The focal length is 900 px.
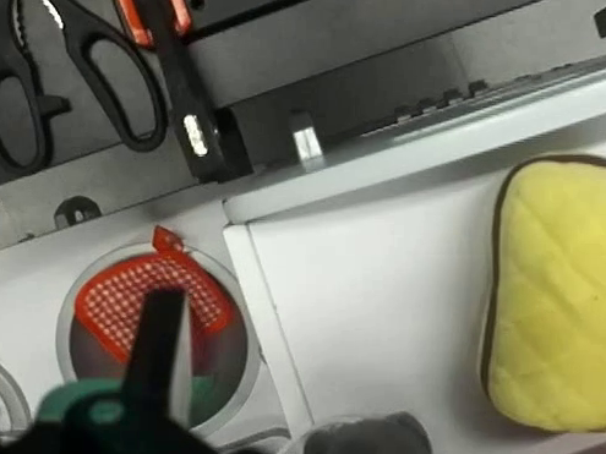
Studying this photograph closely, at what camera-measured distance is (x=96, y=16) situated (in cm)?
43.3

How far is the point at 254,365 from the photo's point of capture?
71.0cm

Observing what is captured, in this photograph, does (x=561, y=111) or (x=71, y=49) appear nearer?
(x=561, y=111)

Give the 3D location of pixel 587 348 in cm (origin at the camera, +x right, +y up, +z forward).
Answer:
(8.4, -3.6, 26.9)

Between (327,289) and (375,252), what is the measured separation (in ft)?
0.070

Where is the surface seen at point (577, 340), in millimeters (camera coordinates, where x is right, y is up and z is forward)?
(81, -34, 269)

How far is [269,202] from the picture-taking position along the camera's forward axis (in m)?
0.296

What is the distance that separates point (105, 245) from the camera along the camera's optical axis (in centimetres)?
69.7

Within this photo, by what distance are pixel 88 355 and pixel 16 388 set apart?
63 millimetres

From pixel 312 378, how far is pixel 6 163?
0.209 metres

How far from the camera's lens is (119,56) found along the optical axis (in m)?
0.436

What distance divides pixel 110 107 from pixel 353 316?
18.4cm

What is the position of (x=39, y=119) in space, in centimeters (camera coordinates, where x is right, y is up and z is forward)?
(-12.9, 5.3, 43.5)

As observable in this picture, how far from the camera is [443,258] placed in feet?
1.040

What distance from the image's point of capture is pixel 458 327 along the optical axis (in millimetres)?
319

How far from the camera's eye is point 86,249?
698 mm

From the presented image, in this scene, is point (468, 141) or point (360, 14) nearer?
point (468, 141)

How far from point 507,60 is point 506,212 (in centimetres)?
68.4

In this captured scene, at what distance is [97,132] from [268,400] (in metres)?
0.345

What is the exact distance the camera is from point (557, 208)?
270mm
